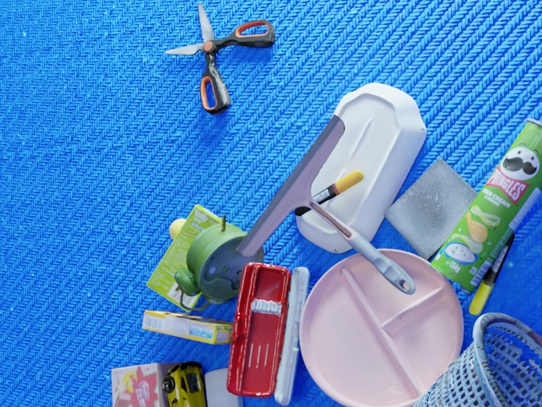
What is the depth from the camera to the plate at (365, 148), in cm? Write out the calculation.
Opposite edges: (398, 88), (319, 246)
True size parallel to the image plane ≈ 26.4 cm
Apparent size = √((398 - 319)² + (246 - 88)²) = 177 px
Focal length ≈ 710 px
Depth = focal length × true size / apparent size = 710 × 26.4 / 177 = 105.9 cm
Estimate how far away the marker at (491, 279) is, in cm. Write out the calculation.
Opposite edges: (511, 236), (474, 315)
True size parallel to the image plane ≈ 11.8 cm
Apparent size = √((511 - 474)² + (315 - 236)²) = 87 px
Depth = focal length × true size / apparent size = 710 × 11.8 / 87 = 96.3 cm
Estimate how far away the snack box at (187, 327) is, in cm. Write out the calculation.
Opposite edges: (142, 317), (231, 335)
True size parallel to the image plane ≈ 14.2 cm
Apparent size = √((231 - 142)² + (335 - 317)²) = 91 px
Depth = focal length × true size / apparent size = 710 × 14.2 / 91 = 110.8 cm
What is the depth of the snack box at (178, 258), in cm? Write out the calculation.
Opposite edges: (216, 215), (168, 300)
True size parallel to the image plane ≈ 15.7 cm
Apparent size = √((216 - 168)² + (300 - 215)²) = 98 px
Depth = focal length × true size / apparent size = 710 × 15.7 / 98 = 113.7 cm
